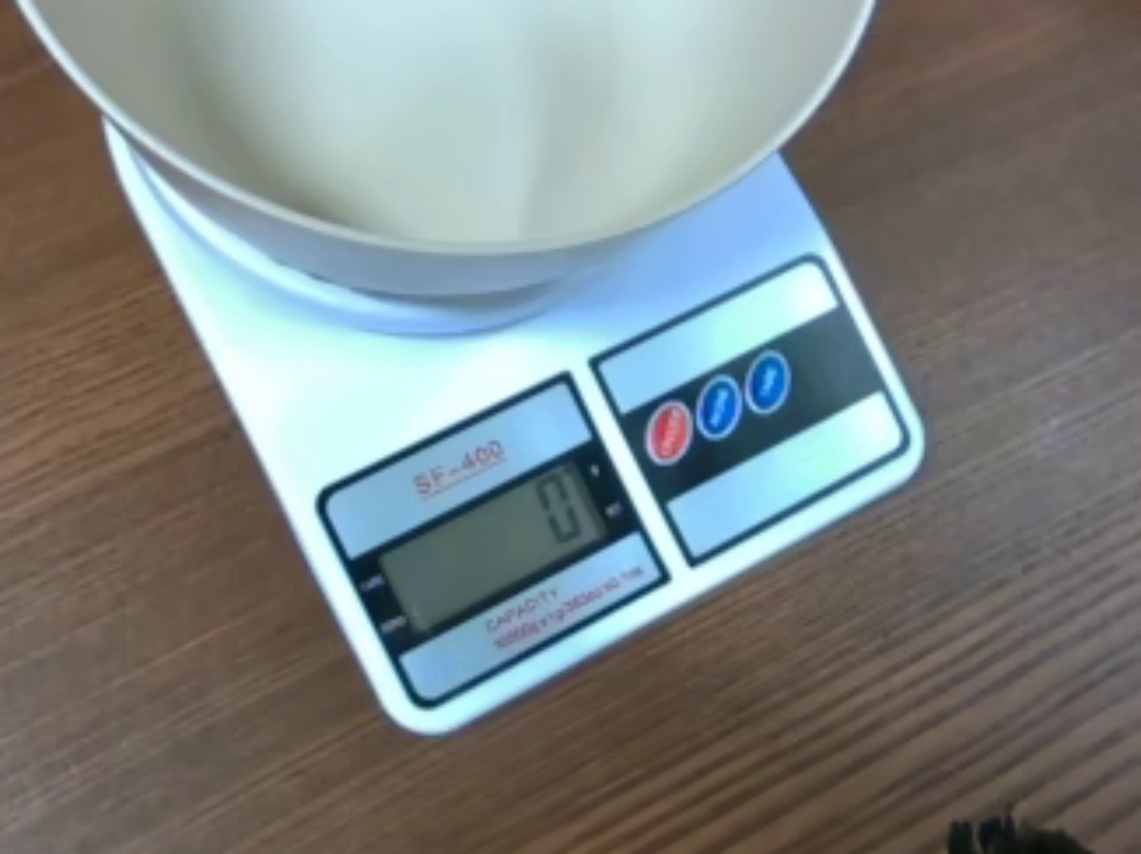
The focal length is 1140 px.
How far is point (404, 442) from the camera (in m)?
0.262
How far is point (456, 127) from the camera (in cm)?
26.3
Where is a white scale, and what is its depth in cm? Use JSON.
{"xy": [544, 470], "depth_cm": 26.7}
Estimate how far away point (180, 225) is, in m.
0.261
